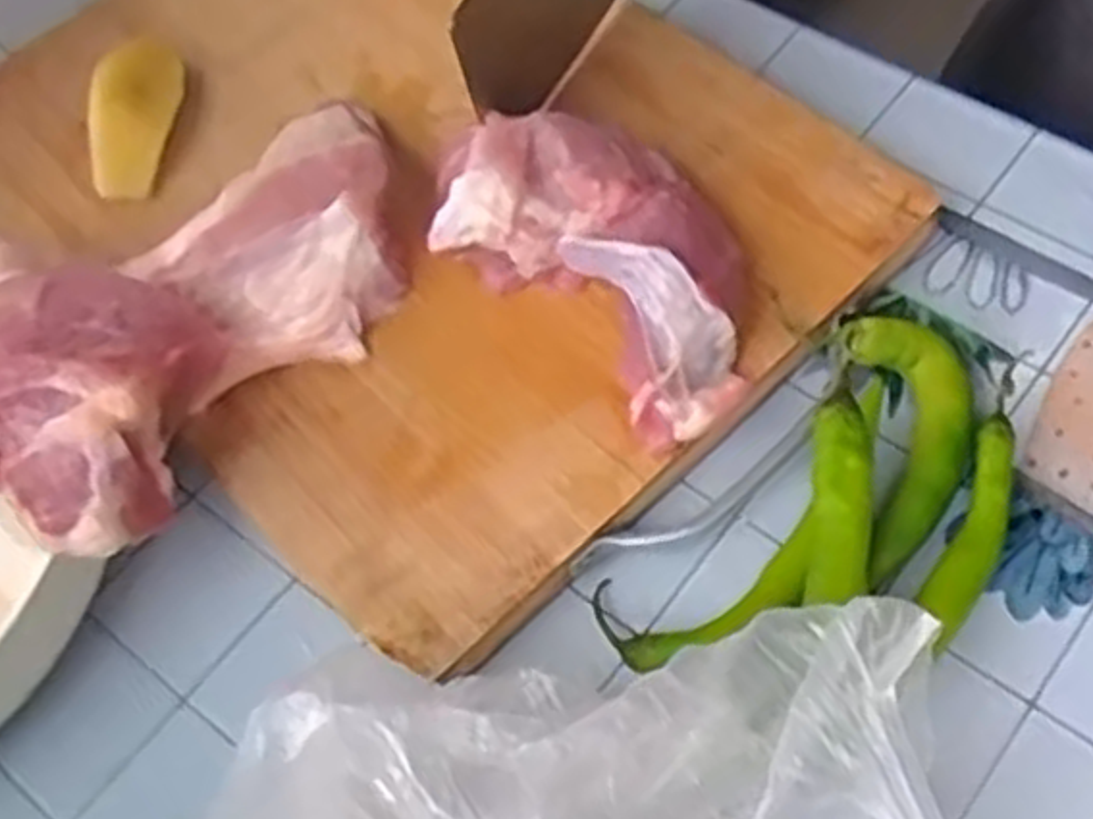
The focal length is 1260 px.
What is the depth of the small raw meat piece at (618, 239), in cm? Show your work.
Edge pixels: (468, 130), (745, 385)
True size ≈ 12.2 cm
Size in the image = √((745 − 468)² + (385 − 130)²) = 377 px
Distance from the camera = focal length × true size / size in the image = 1260 × 12.2 / 377 = 40.8 cm
